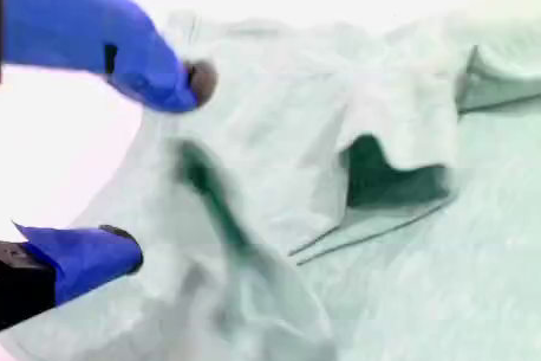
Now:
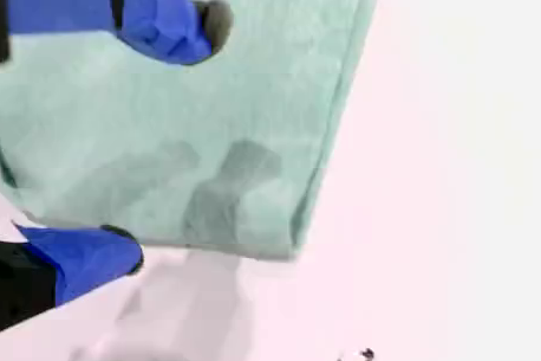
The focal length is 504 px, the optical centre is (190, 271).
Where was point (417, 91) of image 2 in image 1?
out of view
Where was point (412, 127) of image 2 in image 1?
out of view
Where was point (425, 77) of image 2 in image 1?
out of view
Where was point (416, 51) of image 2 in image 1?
out of view
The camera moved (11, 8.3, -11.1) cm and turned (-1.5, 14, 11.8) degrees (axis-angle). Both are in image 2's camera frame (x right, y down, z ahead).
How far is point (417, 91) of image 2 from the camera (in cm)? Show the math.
In image 1: out of view, so can't triangulate
Depth by eye ≈ 12.3 cm
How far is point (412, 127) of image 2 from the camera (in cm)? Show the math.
In image 1: out of view, so can't triangulate
Depth by eye ≈ 12.1 cm
